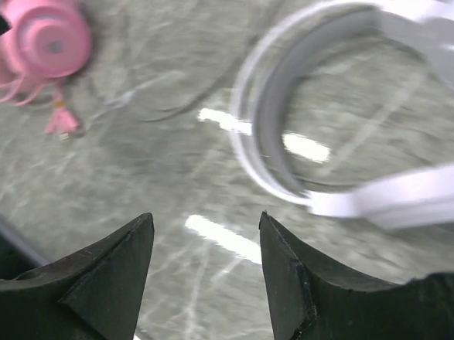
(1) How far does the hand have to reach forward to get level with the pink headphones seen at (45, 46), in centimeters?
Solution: 30.2 cm.
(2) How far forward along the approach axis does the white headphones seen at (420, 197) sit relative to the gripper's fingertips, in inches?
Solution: 1.0 in.
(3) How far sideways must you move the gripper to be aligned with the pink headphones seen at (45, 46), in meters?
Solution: 0.217 m left.
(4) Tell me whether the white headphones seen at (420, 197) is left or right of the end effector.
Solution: Right.
